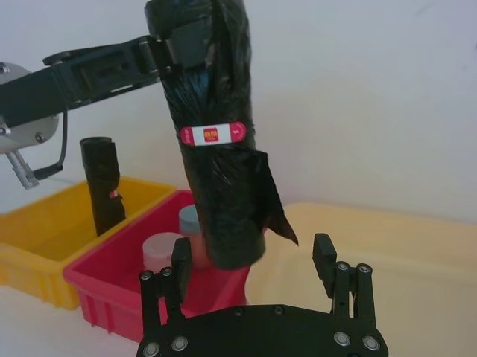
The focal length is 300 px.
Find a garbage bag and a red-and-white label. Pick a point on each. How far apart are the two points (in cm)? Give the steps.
Garbage bag: at (98, 150), depth ≈ 41.3 cm
Red-and-white label: at (234, 132), depth ≈ 15.6 cm
Offset in the image plane ≈ 19.6 cm
Depth offset = 41.3 − 15.6 = 25.7 cm
Total distance = √(offset in the image plane² + depth offset²) = √(19.6² + 25.7²) = 32.3 cm
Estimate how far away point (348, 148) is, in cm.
45.3
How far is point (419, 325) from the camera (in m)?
0.337
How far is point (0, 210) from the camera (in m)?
0.565
